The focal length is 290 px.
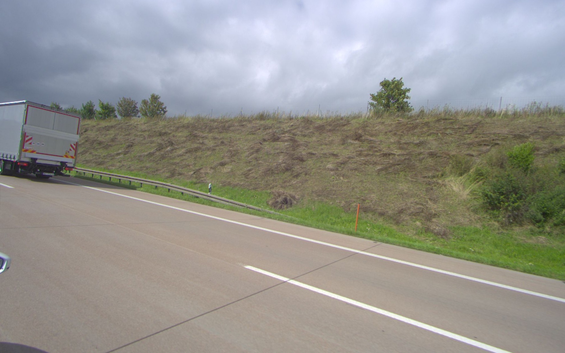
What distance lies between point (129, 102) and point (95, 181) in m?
40.4

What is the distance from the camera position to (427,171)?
1770 centimetres

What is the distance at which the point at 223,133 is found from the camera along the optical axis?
3231 centimetres

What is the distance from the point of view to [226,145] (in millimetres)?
28835

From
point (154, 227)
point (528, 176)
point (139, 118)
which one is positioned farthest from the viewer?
point (139, 118)

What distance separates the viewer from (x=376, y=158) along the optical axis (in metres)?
20.2

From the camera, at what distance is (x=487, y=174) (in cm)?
1521

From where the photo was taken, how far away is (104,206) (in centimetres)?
1016

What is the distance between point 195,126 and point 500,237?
109 feet

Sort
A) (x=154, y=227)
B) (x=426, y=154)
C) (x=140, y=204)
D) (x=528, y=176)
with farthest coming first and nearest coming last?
(x=426, y=154) > (x=528, y=176) > (x=140, y=204) > (x=154, y=227)

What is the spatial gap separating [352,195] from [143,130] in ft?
113

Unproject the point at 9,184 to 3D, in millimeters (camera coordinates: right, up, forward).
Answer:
(-12048, 10, 12771)

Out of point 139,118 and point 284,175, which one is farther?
point 139,118

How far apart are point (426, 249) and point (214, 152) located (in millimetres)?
22030

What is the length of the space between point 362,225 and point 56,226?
11.8 m

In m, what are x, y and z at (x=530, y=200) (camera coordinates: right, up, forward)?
(10.56, -0.66, 12.45)

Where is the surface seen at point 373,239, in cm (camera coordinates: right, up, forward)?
(331, -195, 1070)

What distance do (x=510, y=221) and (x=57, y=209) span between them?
16949 mm

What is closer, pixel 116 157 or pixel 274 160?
pixel 274 160

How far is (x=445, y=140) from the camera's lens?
20.6m

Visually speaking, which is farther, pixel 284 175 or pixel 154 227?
pixel 284 175

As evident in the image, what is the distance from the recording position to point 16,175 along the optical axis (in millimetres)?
15721

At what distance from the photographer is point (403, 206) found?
15.3m
